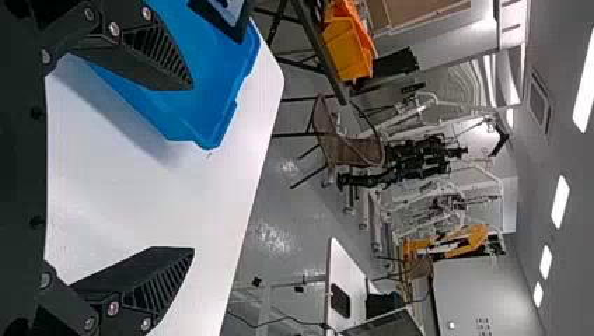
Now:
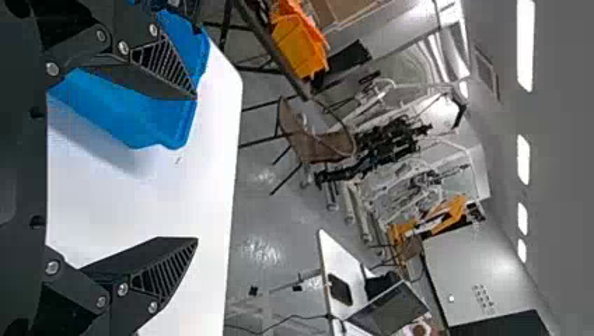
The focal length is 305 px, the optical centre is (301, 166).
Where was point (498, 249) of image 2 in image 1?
[511, 286]
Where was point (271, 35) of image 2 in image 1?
[321, 33]
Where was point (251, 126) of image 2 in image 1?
[286, 119]
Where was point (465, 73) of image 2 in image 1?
[515, 101]
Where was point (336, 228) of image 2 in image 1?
[348, 233]
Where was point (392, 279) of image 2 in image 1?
[395, 300]
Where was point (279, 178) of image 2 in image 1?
[302, 174]
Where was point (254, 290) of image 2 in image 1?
[257, 281]
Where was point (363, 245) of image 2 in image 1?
[372, 254]
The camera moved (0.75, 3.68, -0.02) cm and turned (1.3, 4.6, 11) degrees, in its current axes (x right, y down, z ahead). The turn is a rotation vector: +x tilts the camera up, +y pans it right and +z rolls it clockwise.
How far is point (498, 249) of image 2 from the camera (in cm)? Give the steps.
Same point in image 1: (511, 286)
Lens distortion: small
With the camera's turn undone = (511, 286) rotated by (-1.3, -4.6, -11) degrees = (497, 249)
Disparity in x = 497 - 498 = -1 px, too small to triangulate
Depth by eye: about 701.0 cm
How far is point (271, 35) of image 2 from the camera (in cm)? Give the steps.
Same point in image 1: (321, 33)
Lens distortion: small
With the camera's turn undone = (321, 33) rotated by (-1.3, -4.6, -11) degrees = (272, 42)
Disparity in y = 42 - 35 = 7 px, too small to triangulate
Depth by eye: about 141.8 cm
